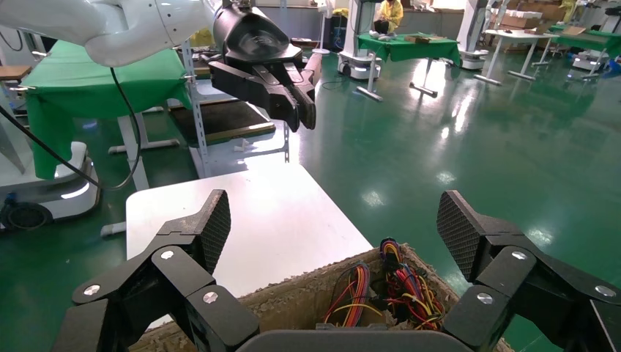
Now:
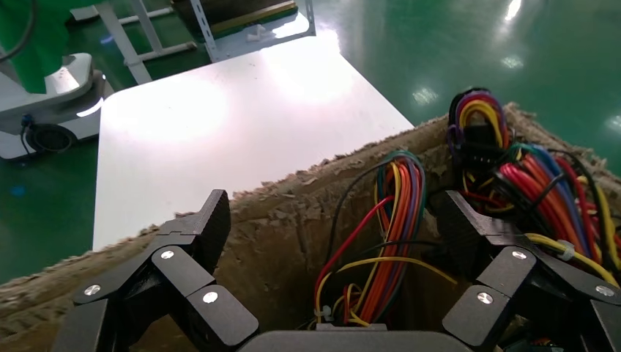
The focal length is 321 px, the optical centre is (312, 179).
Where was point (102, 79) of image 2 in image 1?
[90, 165]
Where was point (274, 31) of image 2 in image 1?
[255, 145]
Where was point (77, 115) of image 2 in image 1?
[61, 197]
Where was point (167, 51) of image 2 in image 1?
[152, 145]
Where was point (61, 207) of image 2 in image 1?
[21, 286]
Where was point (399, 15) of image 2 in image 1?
[354, 137]
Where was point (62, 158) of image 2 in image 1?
[30, 236]
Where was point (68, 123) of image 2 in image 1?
[49, 203]
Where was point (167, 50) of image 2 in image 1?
[152, 144]
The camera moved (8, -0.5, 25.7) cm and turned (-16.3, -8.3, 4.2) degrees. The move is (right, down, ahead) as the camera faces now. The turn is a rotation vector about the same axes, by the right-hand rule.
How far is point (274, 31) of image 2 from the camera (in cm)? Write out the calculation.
Same point in image 1: (255, 145)
Lens distortion: small
With the camera's turn undone = (255, 145) rotated by (16.3, 8.3, -4.2) degrees = (294, 51)
Parallax in x = 294 - 274 = 20 px
Pixels from centre = 294 - 312 = -18 px
Depth = (focal length · move right - pixels from centre · move ahead) / parallax = (321 · 8 - (-18) · 25.7) / 20 = (2568 - (-462.6)) / 20 = 3030.6 / 20 = 151.5 cm
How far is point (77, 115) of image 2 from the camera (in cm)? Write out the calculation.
Same point in image 1: (61, 197)
Lens distortion: small
With the camera's turn undone = (61, 197) rotated by (16.3, 8.3, -4.2) degrees = (124, 123)
Parallax in x = 124 - 77 = 47 px
Pixels from centre = 124 - 312 = -188 px
Depth = (focal length · move right - pixels from centre · move ahead) / parallax = (321 · 8 - (-188) · 25.7) / 47 = (2568 - (-4831.6)) / 47 = 7399.6 / 47 = 157.4 cm
